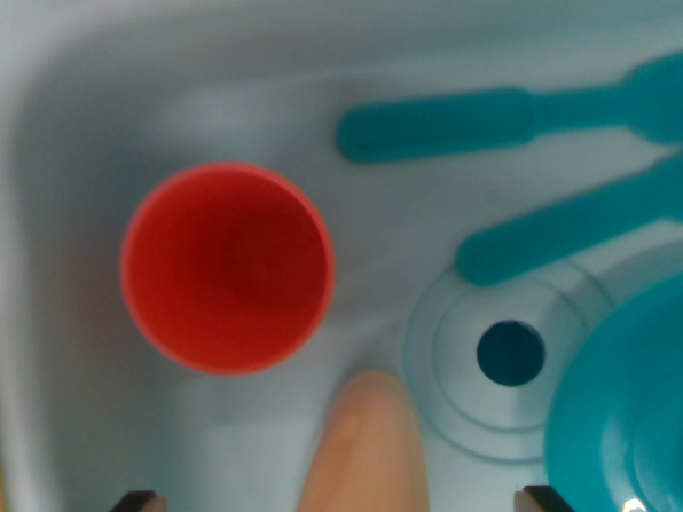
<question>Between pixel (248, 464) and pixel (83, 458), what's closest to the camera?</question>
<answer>pixel (83, 458)</answer>
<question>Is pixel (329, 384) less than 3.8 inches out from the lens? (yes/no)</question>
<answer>no</answer>
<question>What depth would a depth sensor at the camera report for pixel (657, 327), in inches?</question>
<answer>approx. 6.9 inches</answer>
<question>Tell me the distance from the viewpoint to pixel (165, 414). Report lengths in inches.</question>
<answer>approx. 7.1 inches</answer>
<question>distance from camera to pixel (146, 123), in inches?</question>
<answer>approx. 6.8 inches</answer>
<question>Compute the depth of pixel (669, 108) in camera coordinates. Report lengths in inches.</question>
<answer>approx. 7.0 inches</answer>
